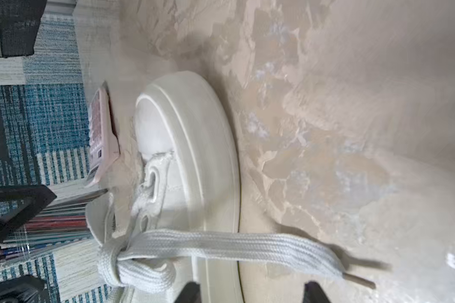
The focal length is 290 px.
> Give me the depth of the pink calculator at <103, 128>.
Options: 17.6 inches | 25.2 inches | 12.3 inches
17.6 inches
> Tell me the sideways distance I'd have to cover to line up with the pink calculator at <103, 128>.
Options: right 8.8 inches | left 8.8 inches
left 8.8 inches
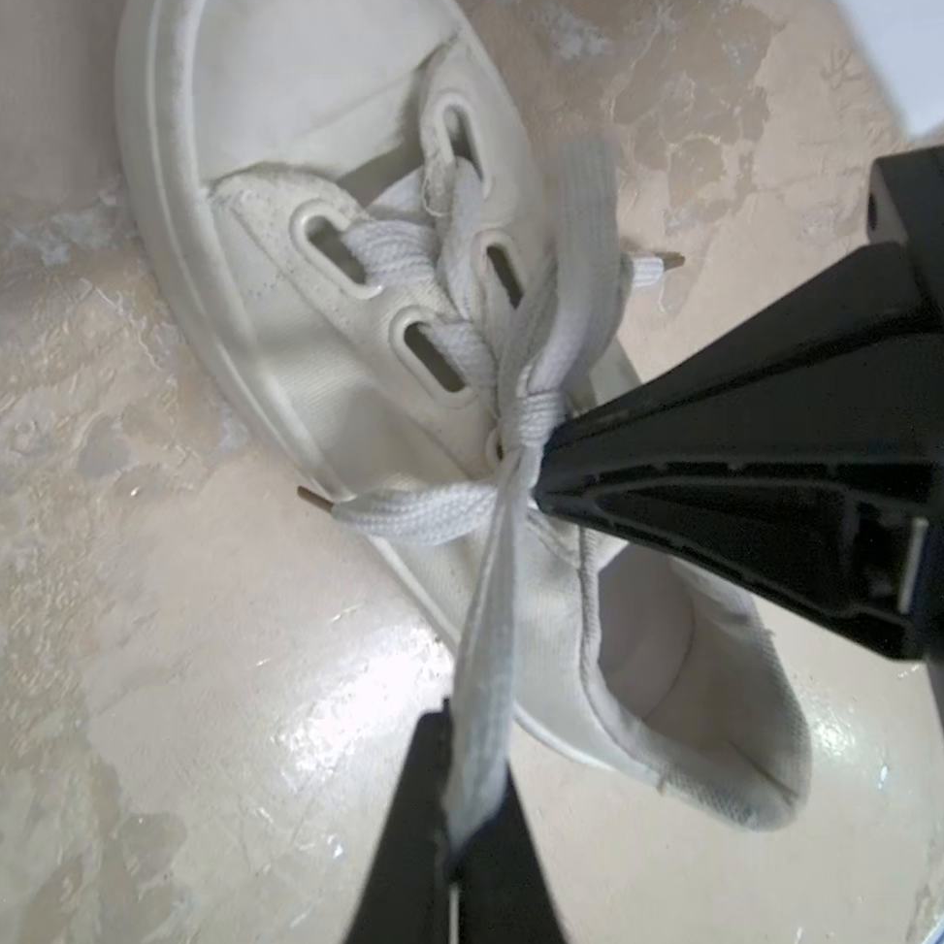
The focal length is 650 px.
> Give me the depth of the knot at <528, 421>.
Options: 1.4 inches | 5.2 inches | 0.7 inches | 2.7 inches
5.2 inches
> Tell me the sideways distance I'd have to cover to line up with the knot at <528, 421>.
Right 0.6 inches.
